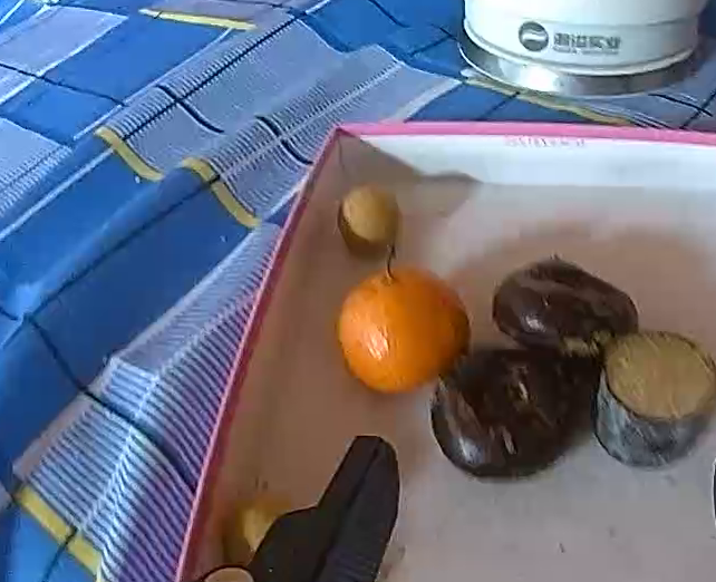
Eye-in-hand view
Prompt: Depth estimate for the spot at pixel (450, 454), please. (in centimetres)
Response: 19.0 centimetres

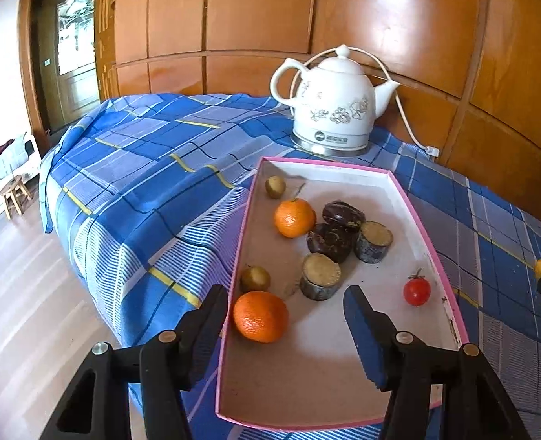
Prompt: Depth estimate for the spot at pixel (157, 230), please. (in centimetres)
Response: 23.3 centimetres

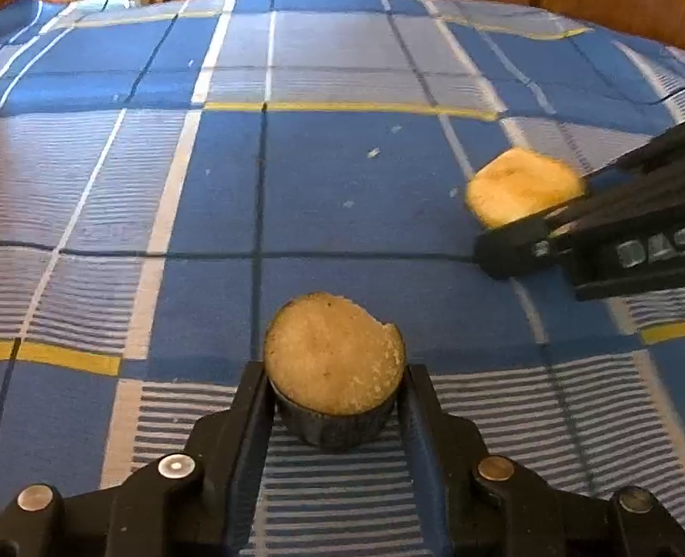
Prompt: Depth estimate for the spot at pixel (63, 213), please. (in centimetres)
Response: 17.0 centimetres

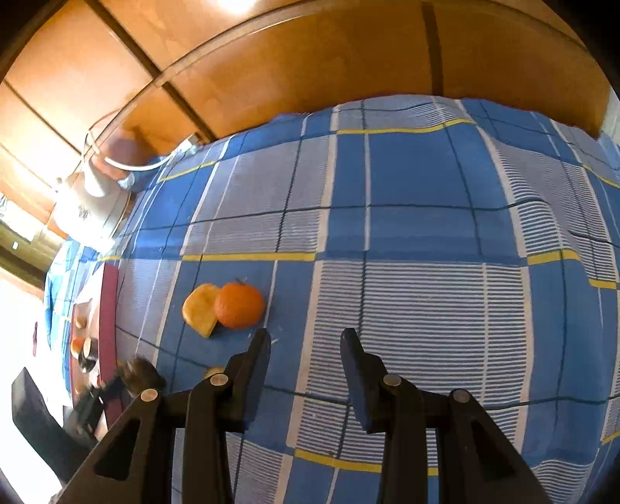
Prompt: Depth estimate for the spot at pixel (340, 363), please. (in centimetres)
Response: 15.6 centimetres

